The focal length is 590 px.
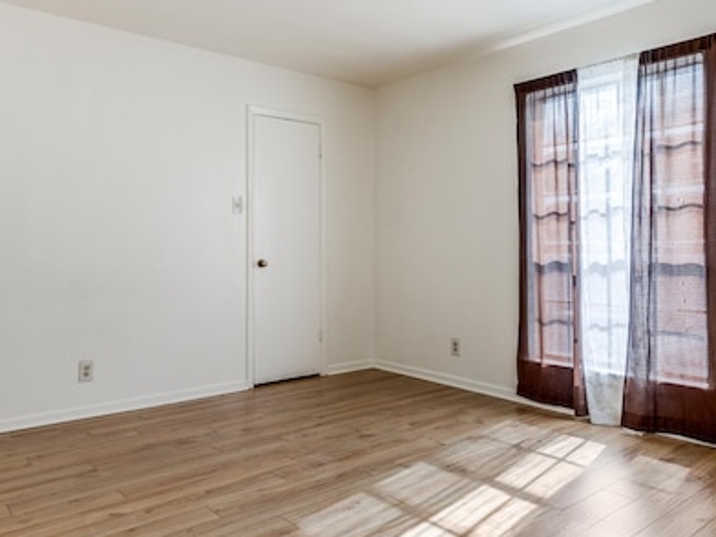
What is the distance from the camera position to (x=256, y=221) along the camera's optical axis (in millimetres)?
4803

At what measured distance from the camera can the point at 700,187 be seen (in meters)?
3.24

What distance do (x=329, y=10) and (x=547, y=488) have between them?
119 inches

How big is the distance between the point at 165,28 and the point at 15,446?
2.80 meters

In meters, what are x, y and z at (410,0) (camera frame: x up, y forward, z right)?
(1.65, 3.53, 0.32)

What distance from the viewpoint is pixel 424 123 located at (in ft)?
16.5

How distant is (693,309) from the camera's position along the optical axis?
10.8 feet

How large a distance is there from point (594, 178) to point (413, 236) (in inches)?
70.0

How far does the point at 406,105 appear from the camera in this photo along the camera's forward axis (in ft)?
17.1

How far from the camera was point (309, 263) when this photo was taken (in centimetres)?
517

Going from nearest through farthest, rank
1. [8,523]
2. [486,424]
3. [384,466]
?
[8,523], [384,466], [486,424]

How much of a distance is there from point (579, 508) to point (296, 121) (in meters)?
3.69

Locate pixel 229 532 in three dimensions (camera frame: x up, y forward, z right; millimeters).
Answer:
(-1044, 2391, -510)

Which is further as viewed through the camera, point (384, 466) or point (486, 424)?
point (486, 424)

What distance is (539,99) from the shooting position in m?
4.07

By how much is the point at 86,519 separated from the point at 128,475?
18.5 inches

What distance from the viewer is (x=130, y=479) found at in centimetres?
295

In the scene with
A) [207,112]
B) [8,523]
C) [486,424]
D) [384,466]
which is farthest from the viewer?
[207,112]

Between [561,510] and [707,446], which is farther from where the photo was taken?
[707,446]

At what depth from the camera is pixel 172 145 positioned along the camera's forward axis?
14.3 feet

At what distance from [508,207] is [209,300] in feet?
7.83

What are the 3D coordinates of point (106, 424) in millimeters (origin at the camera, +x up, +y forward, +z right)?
(-996, 3856, -1611)

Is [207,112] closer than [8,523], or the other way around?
[8,523]
